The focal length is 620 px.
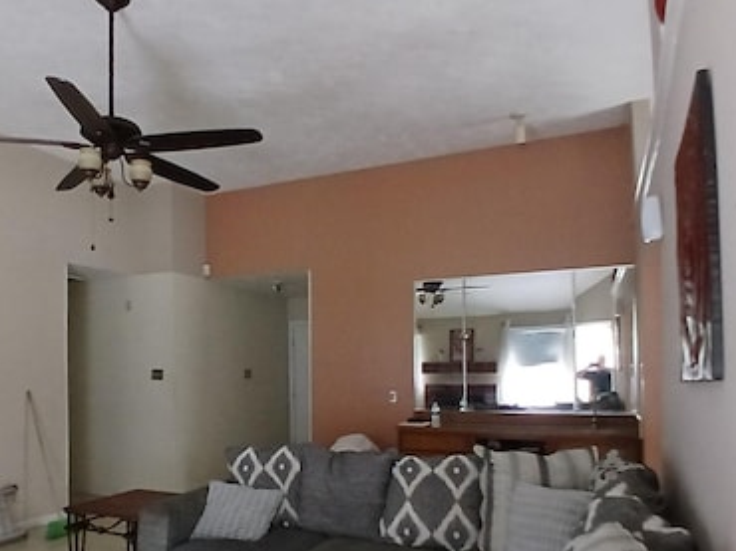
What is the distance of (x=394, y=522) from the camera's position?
293 cm

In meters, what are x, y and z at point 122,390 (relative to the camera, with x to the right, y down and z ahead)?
(-2.45, 1.14, 5.74)

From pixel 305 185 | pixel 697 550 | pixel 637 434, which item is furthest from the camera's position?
pixel 305 185

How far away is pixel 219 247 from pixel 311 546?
401cm

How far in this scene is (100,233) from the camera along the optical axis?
18.0 feet

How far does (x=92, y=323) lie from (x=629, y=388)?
488cm

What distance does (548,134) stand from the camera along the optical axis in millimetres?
5292

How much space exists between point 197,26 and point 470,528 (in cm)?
292

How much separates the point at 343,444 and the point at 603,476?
2.86 m

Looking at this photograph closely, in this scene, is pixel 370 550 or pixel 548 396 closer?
pixel 370 550

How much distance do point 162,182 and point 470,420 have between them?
3668 millimetres

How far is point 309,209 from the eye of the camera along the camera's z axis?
602 centimetres

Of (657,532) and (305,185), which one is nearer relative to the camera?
(657,532)

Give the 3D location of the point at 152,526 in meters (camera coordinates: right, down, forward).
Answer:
(-1.07, 1.24, 2.81)

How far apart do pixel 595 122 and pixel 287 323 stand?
4.24 meters

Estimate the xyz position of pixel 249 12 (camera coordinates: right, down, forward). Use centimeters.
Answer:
(-64, -135, 331)

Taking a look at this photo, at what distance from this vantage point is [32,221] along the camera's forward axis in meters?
4.83

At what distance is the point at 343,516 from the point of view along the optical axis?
120 inches

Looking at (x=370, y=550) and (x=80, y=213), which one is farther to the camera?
(x=80, y=213)

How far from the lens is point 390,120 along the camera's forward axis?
15.9ft

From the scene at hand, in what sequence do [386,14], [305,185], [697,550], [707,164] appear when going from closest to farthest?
[707,164] → [697,550] → [386,14] → [305,185]

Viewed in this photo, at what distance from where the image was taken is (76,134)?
4.60 meters

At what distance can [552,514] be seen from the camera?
2599mm
